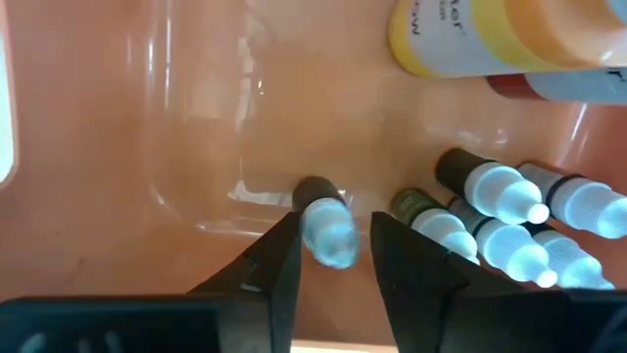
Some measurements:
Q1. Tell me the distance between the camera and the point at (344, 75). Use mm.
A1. 124

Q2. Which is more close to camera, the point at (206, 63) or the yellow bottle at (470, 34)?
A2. yellow bottle at (470, 34)

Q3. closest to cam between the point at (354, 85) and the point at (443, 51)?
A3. point at (443, 51)

